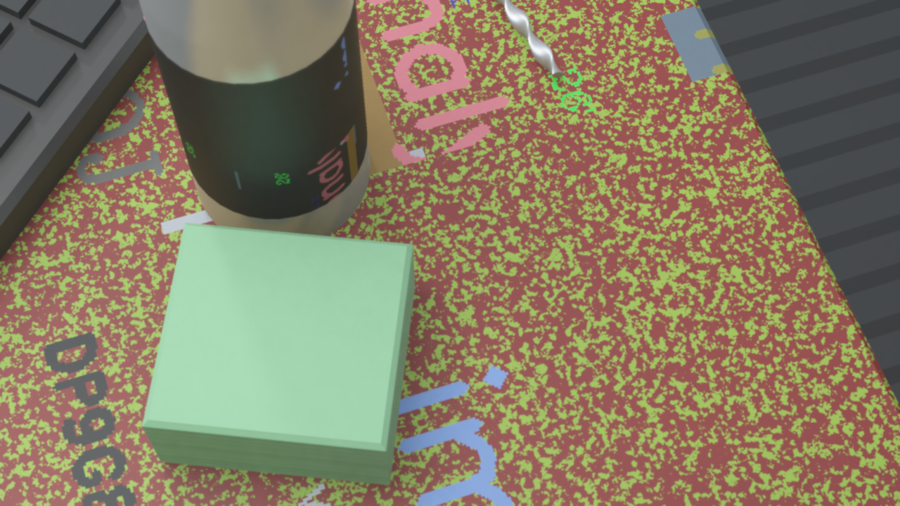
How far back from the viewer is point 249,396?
313 millimetres

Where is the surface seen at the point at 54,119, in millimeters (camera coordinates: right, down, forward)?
(-94, -32, 357)

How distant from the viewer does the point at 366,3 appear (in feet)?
1.277

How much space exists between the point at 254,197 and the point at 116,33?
6.6cm

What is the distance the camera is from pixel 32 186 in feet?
1.154

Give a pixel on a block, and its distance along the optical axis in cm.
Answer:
(283,354), 31.7 cm

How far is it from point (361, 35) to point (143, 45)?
5.5 cm

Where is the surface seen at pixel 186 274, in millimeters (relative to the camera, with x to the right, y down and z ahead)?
(-57, 5, 326)

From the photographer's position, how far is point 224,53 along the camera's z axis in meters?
0.284

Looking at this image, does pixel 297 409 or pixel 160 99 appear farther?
pixel 160 99

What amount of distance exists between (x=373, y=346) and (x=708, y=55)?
126mm

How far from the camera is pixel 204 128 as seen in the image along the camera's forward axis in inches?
12.33

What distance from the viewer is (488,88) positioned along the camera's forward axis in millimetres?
377

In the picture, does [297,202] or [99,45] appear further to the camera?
[99,45]

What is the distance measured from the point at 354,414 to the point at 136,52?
117 mm

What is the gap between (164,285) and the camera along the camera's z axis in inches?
13.87

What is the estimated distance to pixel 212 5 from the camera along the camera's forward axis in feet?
0.904
